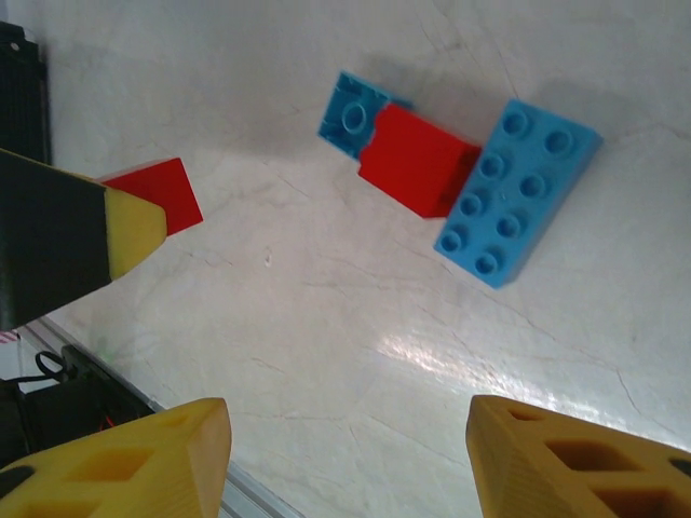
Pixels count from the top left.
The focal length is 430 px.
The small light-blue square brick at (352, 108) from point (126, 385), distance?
about 380mm
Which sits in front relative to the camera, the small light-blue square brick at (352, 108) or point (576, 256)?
point (576, 256)
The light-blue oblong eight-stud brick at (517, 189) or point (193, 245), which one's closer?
the light-blue oblong eight-stud brick at (517, 189)
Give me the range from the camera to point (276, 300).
about 269mm
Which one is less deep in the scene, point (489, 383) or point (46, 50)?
point (489, 383)
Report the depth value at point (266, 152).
about 260mm
